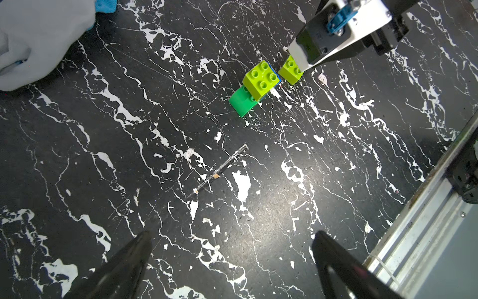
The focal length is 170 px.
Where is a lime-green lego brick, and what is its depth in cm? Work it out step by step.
Pixel: (261, 79)
Edges: (251, 69), (269, 90)
Apparent size = √((269 - 251)² + (90 - 69)²) = 28 px
Real size ≈ 3.1 cm
Depth = focal length · real size / apparent size = 170 · 3.1 / 28 = 18.8 cm
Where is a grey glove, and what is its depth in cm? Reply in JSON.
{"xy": [42, 26], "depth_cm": 19.2}
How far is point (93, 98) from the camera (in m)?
0.220
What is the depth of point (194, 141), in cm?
23.7
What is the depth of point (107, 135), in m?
0.219
